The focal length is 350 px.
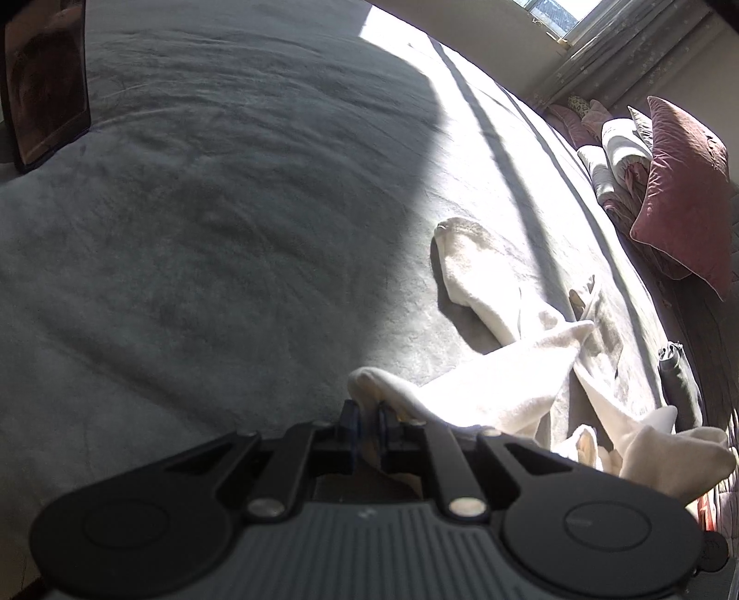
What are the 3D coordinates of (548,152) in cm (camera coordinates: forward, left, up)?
(79.7, -52.0, 49.6)

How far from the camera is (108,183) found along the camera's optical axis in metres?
0.145

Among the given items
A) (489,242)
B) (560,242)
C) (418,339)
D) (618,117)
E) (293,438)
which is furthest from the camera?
(618,117)

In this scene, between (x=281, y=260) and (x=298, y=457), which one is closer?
(x=298, y=457)

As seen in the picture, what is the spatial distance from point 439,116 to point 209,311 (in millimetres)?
461

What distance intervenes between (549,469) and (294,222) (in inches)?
7.19

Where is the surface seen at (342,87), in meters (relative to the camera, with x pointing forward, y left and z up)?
(0.334, 0.029, 0.280)

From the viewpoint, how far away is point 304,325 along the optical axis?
17.1 centimetres

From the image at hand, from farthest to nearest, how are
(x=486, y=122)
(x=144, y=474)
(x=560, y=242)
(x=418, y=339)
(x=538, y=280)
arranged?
(x=486, y=122) > (x=560, y=242) > (x=538, y=280) > (x=418, y=339) > (x=144, y=474)

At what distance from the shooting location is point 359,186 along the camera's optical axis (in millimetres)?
247

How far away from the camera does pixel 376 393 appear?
0.458 ft

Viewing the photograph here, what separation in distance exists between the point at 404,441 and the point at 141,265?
141 mm

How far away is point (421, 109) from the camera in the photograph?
41.5 cm

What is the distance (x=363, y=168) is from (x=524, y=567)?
280 mm

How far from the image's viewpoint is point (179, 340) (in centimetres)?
13.5

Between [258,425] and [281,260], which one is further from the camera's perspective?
[281,260]

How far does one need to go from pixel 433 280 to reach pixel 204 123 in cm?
20.6

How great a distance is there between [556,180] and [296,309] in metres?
0.734

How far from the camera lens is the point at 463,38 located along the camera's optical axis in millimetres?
1644

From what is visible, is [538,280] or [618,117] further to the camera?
[618,117]

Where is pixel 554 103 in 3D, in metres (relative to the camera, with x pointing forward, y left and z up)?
(1.676, -1.233, 1.469)

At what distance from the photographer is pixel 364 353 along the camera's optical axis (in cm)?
18.2

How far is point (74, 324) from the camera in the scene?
0.110m
